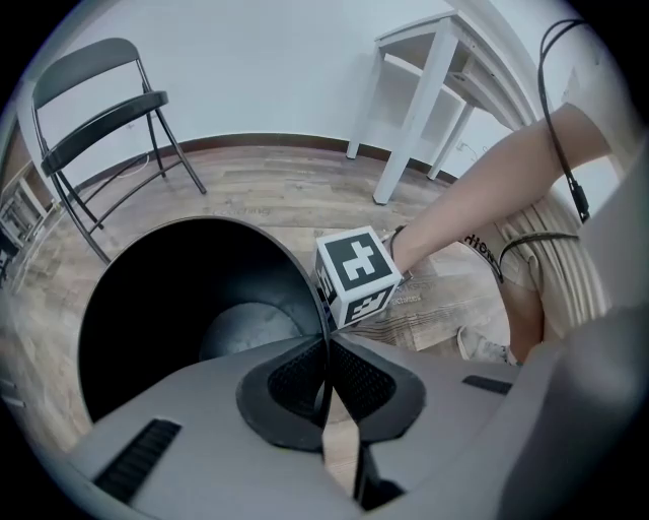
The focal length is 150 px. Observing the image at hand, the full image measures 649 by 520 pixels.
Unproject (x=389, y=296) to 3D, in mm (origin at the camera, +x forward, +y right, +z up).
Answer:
(154, 69, -39)

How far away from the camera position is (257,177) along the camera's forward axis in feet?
2.031

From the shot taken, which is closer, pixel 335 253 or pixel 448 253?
pixel 335 253

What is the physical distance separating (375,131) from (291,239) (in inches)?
40.66

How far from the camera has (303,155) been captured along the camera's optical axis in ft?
2.718

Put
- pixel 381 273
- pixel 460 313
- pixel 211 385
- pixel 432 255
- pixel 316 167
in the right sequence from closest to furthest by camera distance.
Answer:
1. pixel 211 385
2. pixel 381 273
3. pixel 460 313
4. pixel 432 255
5. pixel 316 167

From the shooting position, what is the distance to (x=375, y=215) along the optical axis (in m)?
0.590

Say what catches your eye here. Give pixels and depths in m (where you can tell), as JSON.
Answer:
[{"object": "marker cube", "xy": [358, 276], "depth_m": 0.131}, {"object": "folding chair", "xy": [101, 112]}]

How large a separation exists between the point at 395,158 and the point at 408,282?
454 mm

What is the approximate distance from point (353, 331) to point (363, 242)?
0.255 metres

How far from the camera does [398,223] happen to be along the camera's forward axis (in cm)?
58.9

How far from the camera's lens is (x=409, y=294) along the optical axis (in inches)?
16.07

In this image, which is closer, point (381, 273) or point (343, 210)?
point (381, 273)

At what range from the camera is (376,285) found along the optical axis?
0.128 metres

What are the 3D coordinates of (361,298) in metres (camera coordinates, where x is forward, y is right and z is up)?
(0.127, 0.031, -0.033)

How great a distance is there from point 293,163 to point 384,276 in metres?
0.853

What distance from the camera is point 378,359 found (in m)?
0.067

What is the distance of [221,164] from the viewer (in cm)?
66.6
